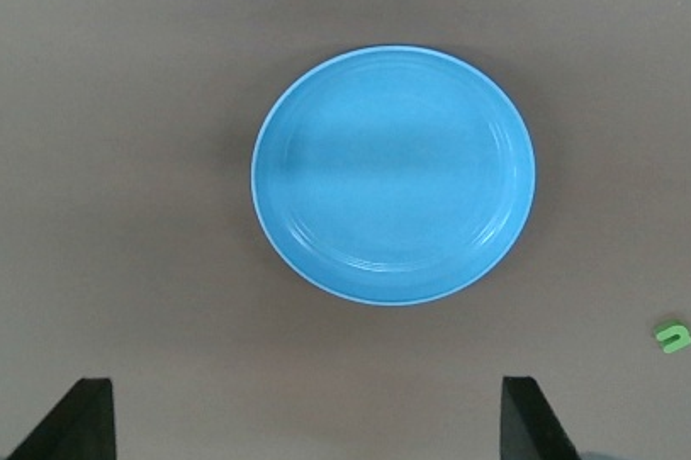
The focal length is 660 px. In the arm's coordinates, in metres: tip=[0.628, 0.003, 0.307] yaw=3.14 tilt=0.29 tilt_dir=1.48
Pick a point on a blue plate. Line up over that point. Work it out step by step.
Blue plate: at (393, 162)
Spot straight below the gripper: (347, 70)
Gap right in the picture: about 0.031 m
Gap up in the picture: about -0.070 m
Picture right, in the arm's axes = (cos(yaw), sin(yaw)) = (cos(3.14), sin(3.14)) = (-1.000, 0.002)
Picture up, in the arm's axes = (-sin(yaw), cos(yaw)) = (-0.002, -1.000)
Move = gap right * picture right + gap up * picture up = 0.031 * (-1.000, 0.002) + (-0.070) * (-0.002, -1.000) = (-0.031, 0.070) m
Target = tip + move = (0.628, 0.003) + (-0.031, 0.070) = (0.597, 0.073) m
Distance to move = sqrt((-0.031)^2 + 0.070^2) = 0.077 m
Lined up before moving (within 0.02 m)? 0.077 >= 0.02, so no
